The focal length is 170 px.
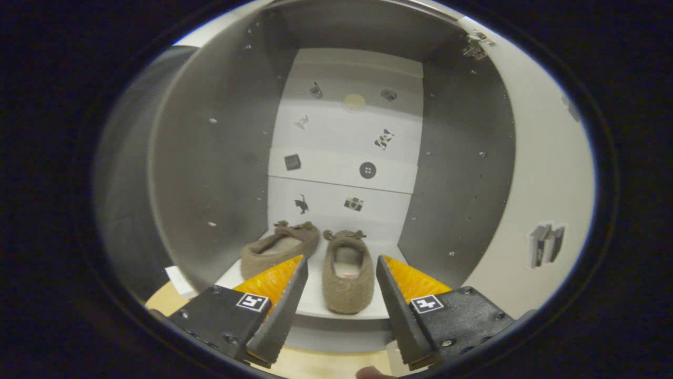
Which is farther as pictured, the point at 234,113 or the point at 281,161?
the point at 281,161

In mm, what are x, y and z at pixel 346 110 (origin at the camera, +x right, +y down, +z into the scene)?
(12, -210, 344)

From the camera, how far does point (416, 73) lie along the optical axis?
1.011ft

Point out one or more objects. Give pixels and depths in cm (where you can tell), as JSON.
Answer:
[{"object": "hinge", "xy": [474, 47]}, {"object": "sticker", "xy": [545, 243]}, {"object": "shoe cabinet", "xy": [221, 158], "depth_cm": 20.2}, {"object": "pale wooden floor", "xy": [326, 363]}]

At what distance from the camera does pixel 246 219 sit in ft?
0.97

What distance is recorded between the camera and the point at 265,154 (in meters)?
0.34

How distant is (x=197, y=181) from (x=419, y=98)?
48.8 cm

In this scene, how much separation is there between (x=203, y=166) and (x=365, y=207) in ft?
1.10

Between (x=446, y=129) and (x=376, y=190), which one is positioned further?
(x=376, y=190)

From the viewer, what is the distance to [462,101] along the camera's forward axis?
0.18 metres

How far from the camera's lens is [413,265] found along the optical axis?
0.964 ft

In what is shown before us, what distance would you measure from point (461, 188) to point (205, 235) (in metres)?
0.38

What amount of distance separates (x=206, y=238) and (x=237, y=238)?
0.290 feet

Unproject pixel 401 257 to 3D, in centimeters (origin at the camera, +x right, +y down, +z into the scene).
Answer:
(13.9, 17.5, 34.7)

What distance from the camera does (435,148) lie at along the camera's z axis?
28.3cm

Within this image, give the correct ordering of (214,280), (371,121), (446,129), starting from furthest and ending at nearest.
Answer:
(371,121) > (446,129) > (214,280)

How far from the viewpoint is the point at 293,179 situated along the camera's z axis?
378 millimetres

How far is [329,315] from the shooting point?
16.8 cm
